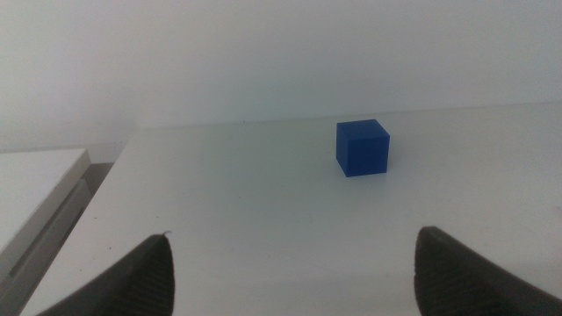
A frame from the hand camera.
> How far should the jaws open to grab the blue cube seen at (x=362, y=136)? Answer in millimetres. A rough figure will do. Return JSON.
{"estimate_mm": 63}
